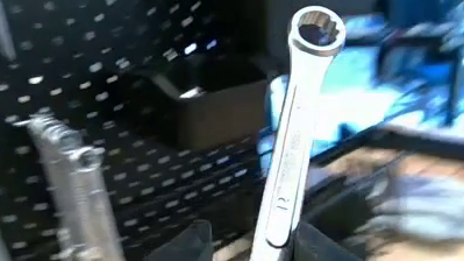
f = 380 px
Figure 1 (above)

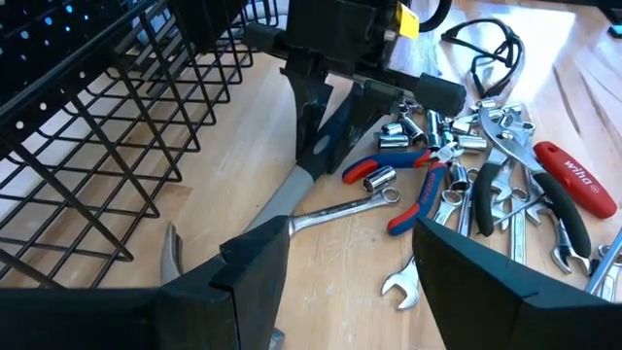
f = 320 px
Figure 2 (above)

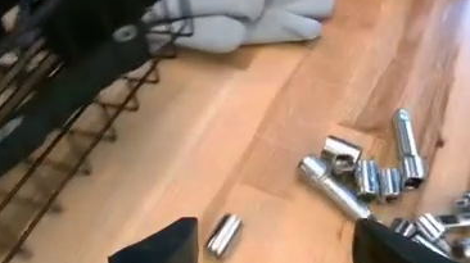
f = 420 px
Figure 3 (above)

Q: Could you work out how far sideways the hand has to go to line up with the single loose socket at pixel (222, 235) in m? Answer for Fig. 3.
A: Left by 0.014 metres
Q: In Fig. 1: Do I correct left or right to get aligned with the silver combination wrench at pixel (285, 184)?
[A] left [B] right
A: [B]
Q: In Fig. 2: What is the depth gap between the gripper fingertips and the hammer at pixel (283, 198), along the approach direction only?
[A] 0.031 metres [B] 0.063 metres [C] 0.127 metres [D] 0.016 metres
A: [C]
